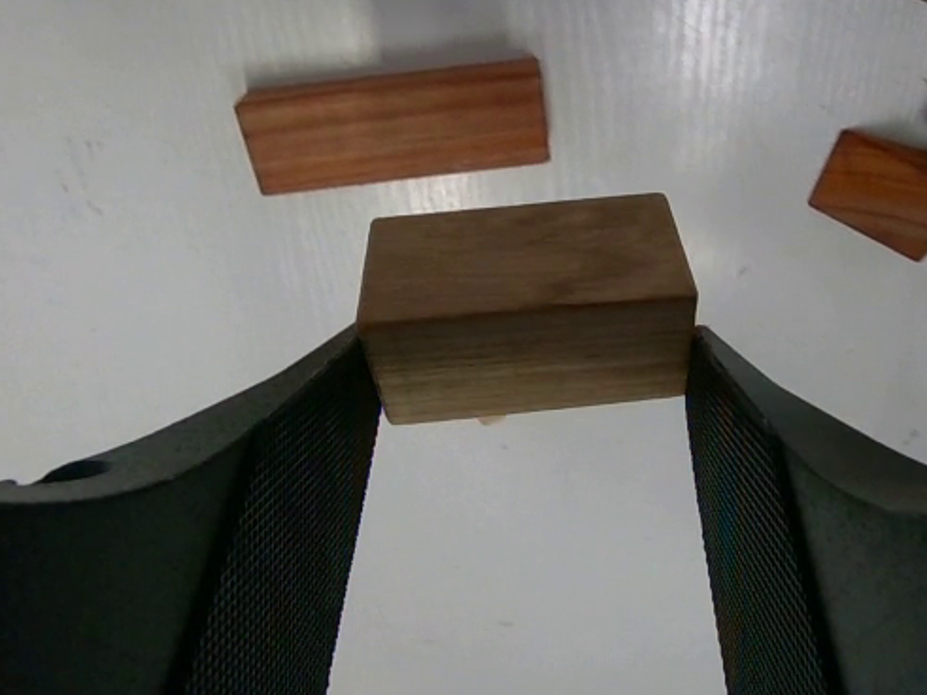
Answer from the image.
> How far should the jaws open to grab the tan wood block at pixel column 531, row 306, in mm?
About 39 millimeters, judging by the image.
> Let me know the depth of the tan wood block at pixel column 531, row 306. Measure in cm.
12.4 centimeters or so.
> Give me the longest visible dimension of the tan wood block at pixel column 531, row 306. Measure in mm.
57 millimeters.
